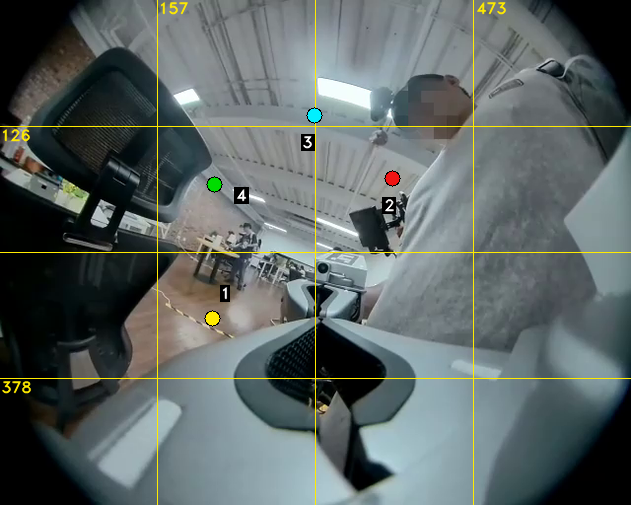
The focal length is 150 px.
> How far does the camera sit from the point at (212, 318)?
Roughly 1.59 metres.
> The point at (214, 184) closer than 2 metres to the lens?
No.
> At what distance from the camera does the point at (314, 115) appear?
Roughly 1.58 metres.
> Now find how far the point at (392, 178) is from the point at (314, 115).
Roughly 1.63 metres.
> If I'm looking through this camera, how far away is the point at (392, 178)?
Roughly 2.34 metres.
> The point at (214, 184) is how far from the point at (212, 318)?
Roughly 4.40 metres.
